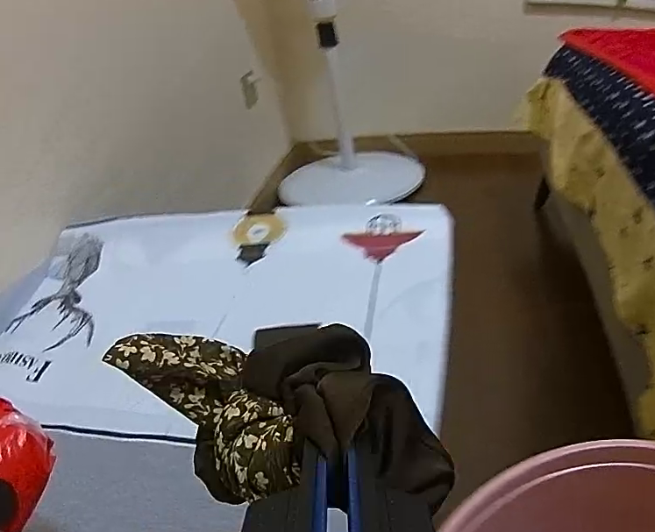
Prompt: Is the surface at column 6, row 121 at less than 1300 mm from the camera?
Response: yep

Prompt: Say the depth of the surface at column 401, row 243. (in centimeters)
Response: 51.6 cm

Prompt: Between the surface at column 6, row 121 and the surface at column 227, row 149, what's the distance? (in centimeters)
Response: 68.7 cm

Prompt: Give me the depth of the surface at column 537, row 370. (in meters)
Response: 0.855 m

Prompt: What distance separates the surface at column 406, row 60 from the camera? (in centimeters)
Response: 146.5 cm

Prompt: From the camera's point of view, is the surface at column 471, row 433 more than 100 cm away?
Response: nope

